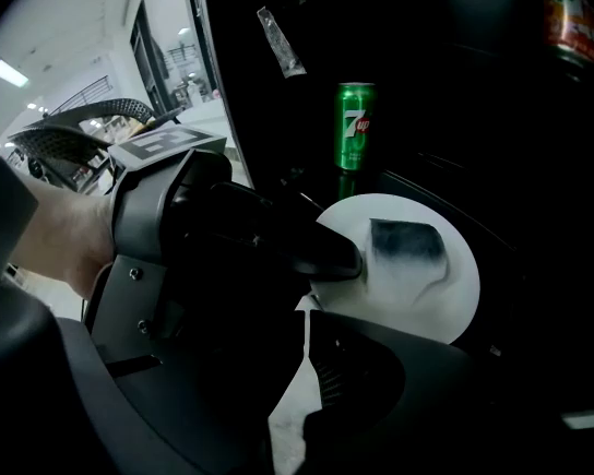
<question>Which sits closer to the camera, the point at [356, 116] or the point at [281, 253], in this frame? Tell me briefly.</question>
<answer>The point at [281, 253], by the look of it.</answer>
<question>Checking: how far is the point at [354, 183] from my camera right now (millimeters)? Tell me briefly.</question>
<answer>Somewhere near 227 millimeters.</answer>
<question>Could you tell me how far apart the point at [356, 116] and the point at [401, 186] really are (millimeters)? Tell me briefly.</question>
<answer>I get 113 millimeters.</answer>
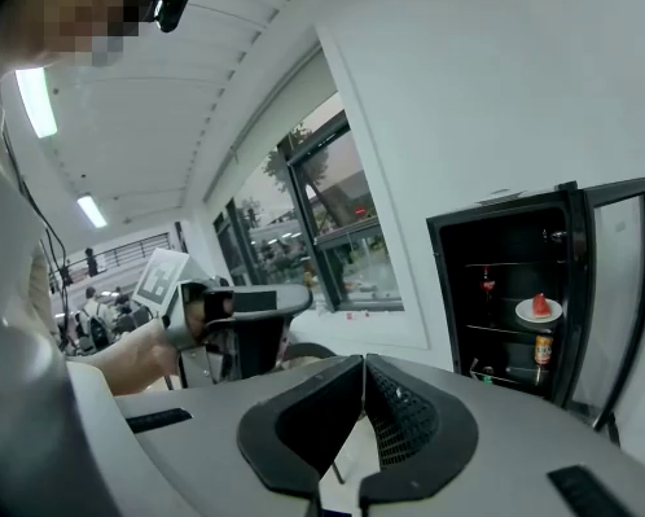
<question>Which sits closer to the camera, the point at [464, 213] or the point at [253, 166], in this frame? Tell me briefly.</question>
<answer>The point at [464, 213], by the look of it.</answer>
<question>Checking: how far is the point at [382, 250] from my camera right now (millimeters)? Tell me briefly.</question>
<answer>Somewhere near 1384 millimeters.</answer>
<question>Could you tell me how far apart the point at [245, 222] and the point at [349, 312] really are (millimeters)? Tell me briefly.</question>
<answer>I get 1952 millimeters.</answer>
